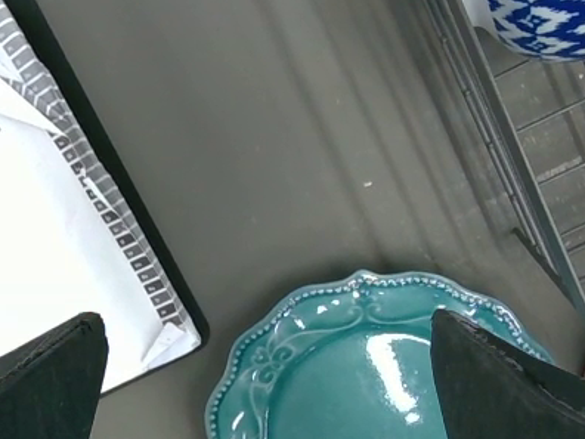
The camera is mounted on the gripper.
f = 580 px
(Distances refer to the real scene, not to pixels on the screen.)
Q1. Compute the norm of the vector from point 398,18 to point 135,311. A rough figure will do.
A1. Approximately 219 mm.

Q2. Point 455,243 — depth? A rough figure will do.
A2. Its depth is about 337 mm.

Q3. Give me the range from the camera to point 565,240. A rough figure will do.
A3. That's 337 mm.

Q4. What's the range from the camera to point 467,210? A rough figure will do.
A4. About 335 mm.

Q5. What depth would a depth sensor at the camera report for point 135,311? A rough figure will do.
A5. 324 mm or so.

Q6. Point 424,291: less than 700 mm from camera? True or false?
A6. true

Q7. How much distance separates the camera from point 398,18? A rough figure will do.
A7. 326 mm, roughly.

